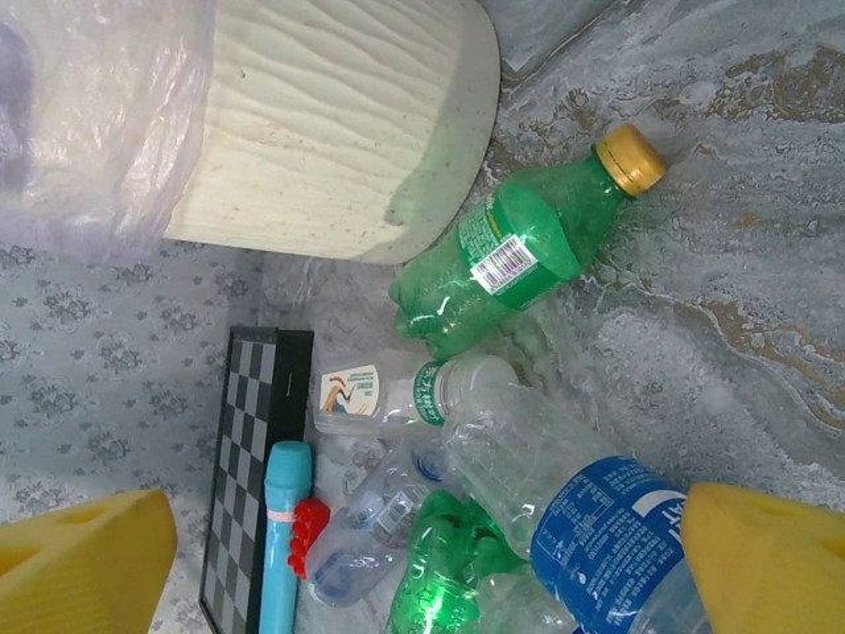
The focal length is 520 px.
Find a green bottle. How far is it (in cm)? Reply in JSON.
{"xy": [538, 230], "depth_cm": 23.7}
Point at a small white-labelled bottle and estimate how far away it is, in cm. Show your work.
Position in the image: (388, 392)
Opposite edges: (415, 353), (415, 433)
Apparent span = 433 - 353 = 80 px
Real span ≈ 4.9 cm
Distance = focal length × real span / apparent span = 520 × 4.9 / 80 = 31.9 cm
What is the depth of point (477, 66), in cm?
33.1
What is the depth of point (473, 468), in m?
0.233
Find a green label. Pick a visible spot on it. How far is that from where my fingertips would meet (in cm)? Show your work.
Where the fingertips would meet: at (430, 512), depth ≈ 9.3 cm
Green label: at (506, 270), depth ≈ 24.9 cm
Forward = object depth - fingertip depth = 24.9 - 9.3 = 15.6 cm
Right of the fingertips ≈ 3.8 cm
Down from the fingertips ≈ -5.8 cm
Distance = √(forward² + right² + down²) = √(15.6² + 3.8² + (-5.8)²) = 17.1 cm
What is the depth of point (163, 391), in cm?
68.9
